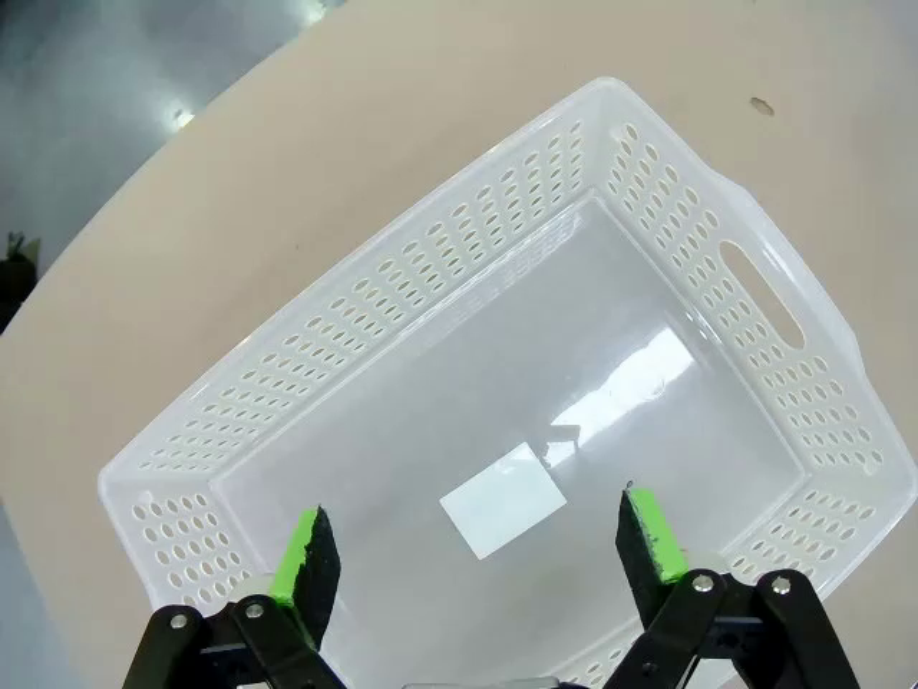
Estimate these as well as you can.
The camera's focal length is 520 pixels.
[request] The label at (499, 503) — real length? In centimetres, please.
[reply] Somewhere around 5.0 cm.
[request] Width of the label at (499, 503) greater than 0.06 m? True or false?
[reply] false
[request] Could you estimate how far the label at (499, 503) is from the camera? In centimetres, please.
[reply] It's roughly 23.7 cm from the lens.
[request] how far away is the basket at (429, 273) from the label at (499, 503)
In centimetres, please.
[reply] 11.1 cm or so.
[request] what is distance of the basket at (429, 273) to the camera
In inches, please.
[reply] 8.9 in from the camera.
